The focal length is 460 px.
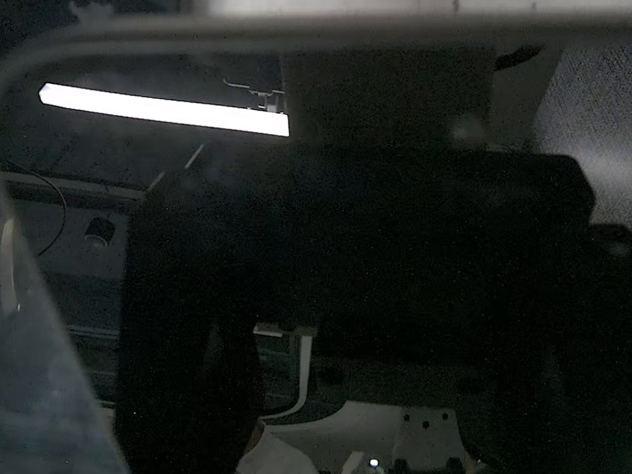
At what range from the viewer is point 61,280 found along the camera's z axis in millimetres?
111

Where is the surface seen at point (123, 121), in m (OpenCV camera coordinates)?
(-0.039, -0.023, 0.097)

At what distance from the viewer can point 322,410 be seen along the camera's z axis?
0.10 metres

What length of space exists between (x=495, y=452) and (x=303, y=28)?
9.1 cm

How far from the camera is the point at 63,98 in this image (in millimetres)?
97

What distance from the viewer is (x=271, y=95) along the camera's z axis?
96mm

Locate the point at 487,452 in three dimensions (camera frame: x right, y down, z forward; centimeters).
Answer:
(3.6, 4.1, 9.6)

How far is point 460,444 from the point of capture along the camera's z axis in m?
0.10

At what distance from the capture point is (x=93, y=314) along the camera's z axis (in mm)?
113

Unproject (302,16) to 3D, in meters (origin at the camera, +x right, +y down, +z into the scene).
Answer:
(-0.003, -0.043, 0.093)

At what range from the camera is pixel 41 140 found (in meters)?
0.10

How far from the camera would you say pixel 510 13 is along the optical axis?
0.09 m

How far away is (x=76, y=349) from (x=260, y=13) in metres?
0.09

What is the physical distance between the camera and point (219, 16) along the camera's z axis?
0.311 ft
